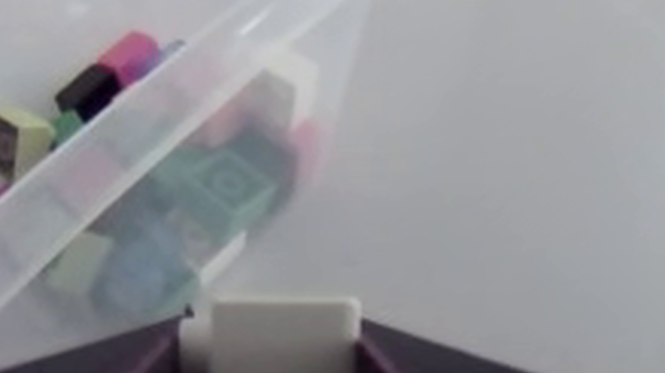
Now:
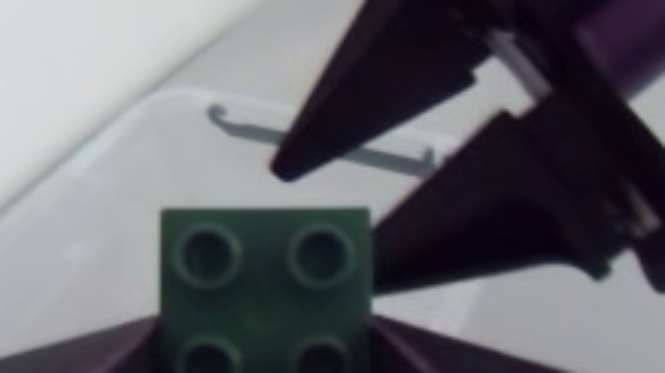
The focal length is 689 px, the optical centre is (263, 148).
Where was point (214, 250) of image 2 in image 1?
moved
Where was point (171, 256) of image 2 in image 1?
moved
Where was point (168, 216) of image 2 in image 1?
moved
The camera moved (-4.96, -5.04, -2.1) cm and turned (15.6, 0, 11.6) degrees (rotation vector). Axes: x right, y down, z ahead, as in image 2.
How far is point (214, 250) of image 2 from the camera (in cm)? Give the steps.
Match in image 1: it moved, so can't triangulate
Estimated depth: about 9.8 cm
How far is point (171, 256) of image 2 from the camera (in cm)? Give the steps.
Match in image 1: it moved, so can't triangulate
Estimated depth: about 9.7 cm
